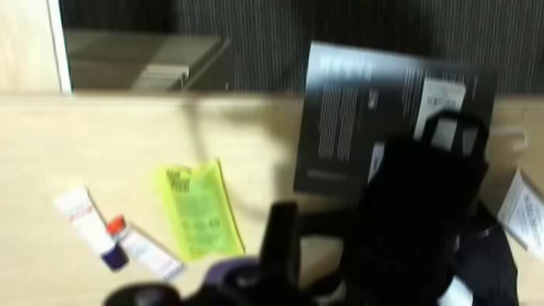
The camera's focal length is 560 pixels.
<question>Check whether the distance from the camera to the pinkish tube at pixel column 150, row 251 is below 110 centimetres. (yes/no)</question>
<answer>yes</answer>
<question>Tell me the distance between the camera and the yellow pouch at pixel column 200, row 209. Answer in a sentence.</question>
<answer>Measured from the camera, the yellow pouch at pixel column 200, row 209 is 50.6 centimetres away.</answer>
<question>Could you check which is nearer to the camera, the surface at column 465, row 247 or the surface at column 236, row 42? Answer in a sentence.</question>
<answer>Out of the surface at column 465, row 247 and the surface at column 236, row 42, closest to the camera is the surface at column 465, row 247.</answer>
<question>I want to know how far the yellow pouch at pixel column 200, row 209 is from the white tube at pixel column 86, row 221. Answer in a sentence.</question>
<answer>The estimated distance from the white tube at pixel column 86, row 221 to the yellow pouch at pixel column 200, row 209 is 10.5 centimetres.</answer>
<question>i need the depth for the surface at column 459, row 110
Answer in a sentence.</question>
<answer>The z-distance from the camera to the surface at column 459, row 110 is 44.6 centimetres.</answer>
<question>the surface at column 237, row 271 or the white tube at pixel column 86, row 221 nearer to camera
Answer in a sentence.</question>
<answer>Out of the surface at column 237, row 271 and the white tube at pixel column 86, row 221, closest to the camera is the surface at column 237, row 271.</answer>
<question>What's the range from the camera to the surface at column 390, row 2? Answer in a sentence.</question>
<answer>Relative to the camera, the surface at column 390, row 2 sits at a depth of 119.0 centimetres.</answer>
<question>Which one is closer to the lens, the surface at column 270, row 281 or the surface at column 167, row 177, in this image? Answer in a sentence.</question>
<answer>Of the surface at column 167, row 177 and the surface at column 270, row 281, the one nearer the lens is the surface at column 270, row 281.</answer>
